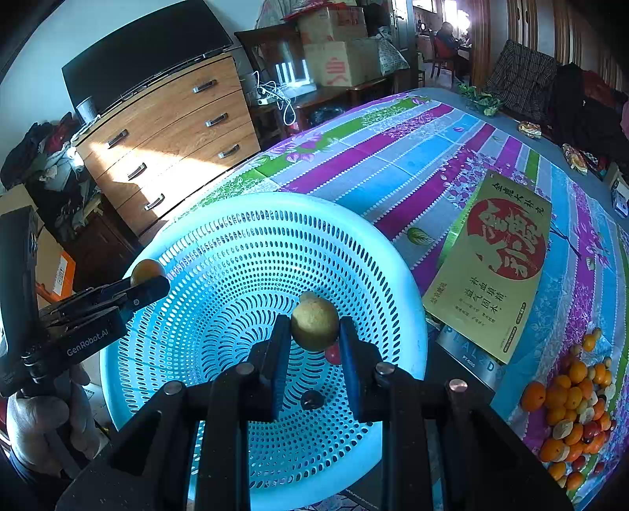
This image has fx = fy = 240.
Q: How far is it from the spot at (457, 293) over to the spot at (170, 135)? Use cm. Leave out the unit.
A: 111.6
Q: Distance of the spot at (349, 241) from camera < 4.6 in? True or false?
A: False.
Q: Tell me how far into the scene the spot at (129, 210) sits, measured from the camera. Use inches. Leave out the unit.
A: 32.6
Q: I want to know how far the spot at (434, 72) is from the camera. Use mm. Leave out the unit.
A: 2715
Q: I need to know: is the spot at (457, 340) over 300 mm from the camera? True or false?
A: False.
